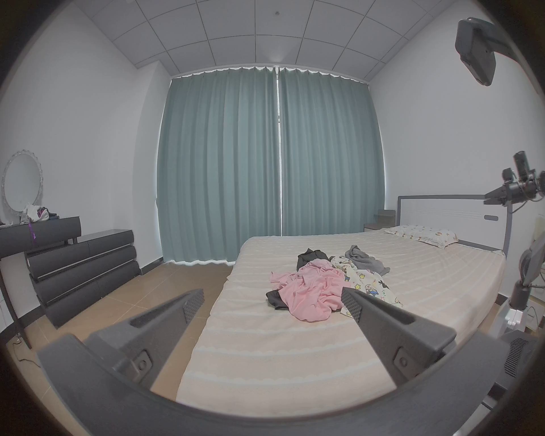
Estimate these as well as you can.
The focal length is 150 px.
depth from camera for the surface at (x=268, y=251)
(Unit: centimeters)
I'd say 107.4 centimeters.
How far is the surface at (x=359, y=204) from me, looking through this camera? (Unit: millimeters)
I'd say 1877 millimeters.
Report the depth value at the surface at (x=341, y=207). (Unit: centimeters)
Roughly 185.5 centimeters from the viewpoint.
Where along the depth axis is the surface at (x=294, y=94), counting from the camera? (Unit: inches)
66.2 inches or so.
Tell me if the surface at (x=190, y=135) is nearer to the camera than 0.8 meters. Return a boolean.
false
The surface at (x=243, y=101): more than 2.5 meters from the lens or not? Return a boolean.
false
